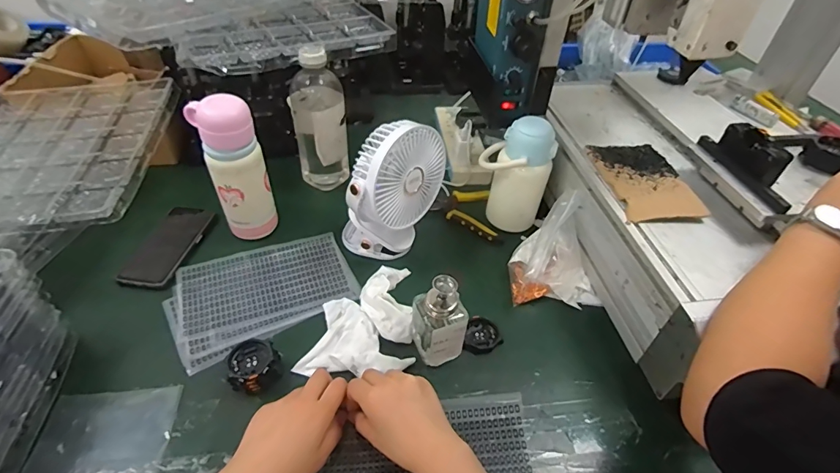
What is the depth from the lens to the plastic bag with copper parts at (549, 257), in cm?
60.8
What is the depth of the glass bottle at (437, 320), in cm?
50.6
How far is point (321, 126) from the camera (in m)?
0.66
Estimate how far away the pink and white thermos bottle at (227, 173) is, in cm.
61.0
